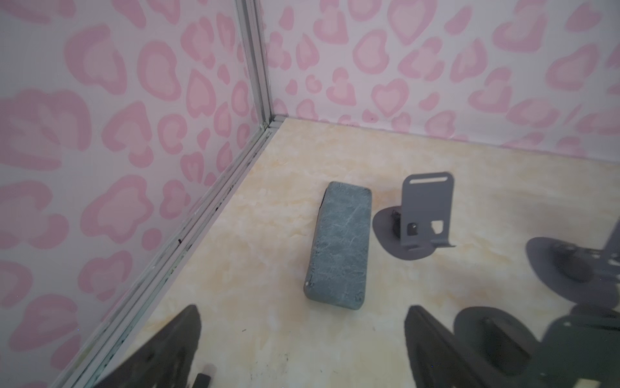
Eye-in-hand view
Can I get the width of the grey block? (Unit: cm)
6.7 cm
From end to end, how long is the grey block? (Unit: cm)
15.8 cm
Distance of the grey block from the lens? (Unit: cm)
23.7 cm
